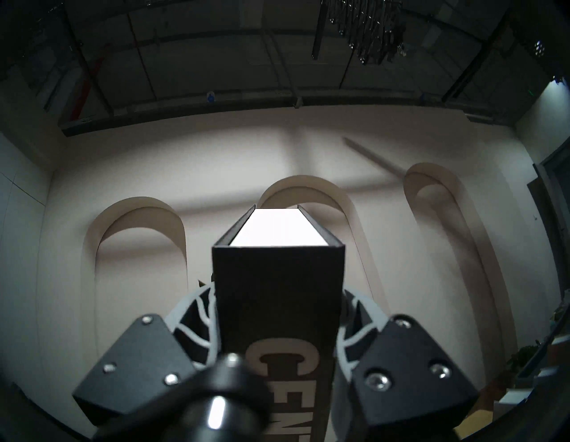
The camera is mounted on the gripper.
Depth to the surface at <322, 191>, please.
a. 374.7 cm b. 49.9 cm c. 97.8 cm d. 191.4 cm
d.
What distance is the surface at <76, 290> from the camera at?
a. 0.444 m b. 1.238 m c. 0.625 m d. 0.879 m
b.
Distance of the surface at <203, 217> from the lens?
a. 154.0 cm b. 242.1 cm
a.
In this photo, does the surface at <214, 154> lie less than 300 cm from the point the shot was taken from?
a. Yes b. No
a.
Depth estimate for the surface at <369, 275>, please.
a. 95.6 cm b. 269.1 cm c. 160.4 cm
c.
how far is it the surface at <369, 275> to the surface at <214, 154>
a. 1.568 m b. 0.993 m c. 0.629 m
a.
